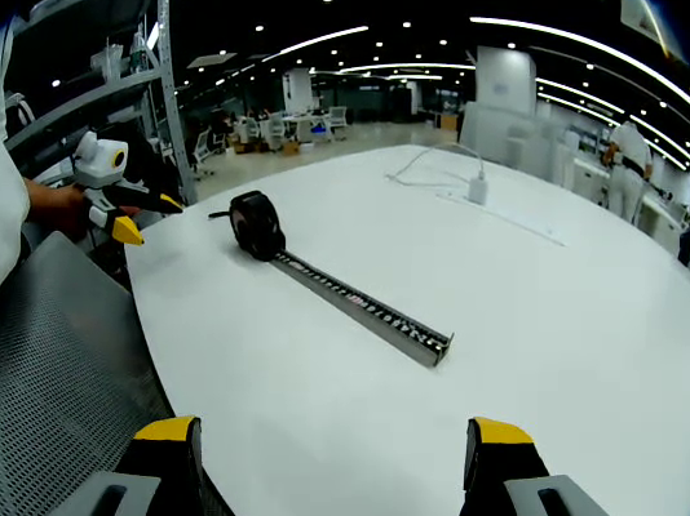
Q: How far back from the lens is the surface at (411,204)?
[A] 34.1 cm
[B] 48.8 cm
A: B
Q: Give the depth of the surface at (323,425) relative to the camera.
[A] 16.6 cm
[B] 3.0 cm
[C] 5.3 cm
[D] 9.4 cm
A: A
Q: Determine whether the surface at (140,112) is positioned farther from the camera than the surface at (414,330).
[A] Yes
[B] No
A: A
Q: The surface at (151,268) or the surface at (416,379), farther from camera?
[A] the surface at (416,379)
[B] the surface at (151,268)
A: B
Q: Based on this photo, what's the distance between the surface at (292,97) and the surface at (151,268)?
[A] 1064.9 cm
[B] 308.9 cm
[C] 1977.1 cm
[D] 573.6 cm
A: D
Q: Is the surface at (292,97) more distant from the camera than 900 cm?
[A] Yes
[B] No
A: B
